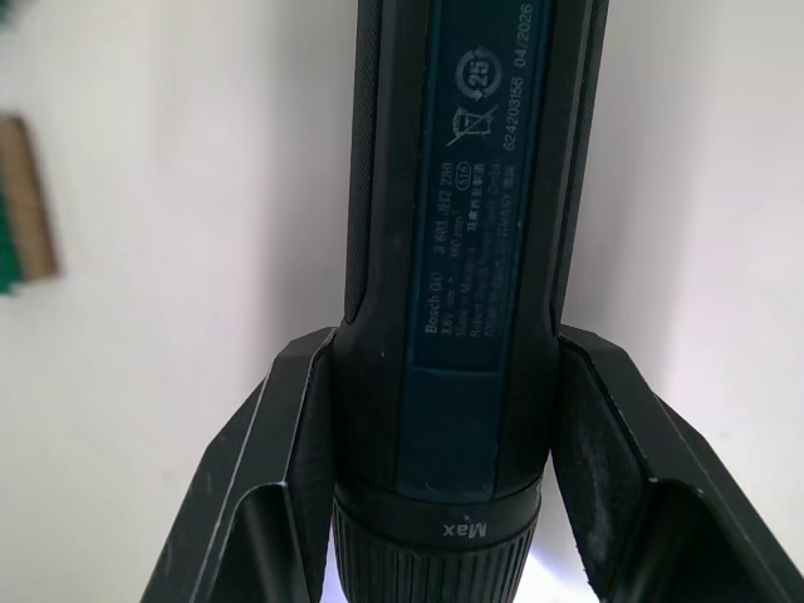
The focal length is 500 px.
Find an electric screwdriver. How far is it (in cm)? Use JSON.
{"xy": [472, 93], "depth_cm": 6.2}
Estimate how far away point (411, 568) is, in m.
0.081
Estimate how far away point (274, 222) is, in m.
0.122
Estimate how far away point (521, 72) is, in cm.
6.2
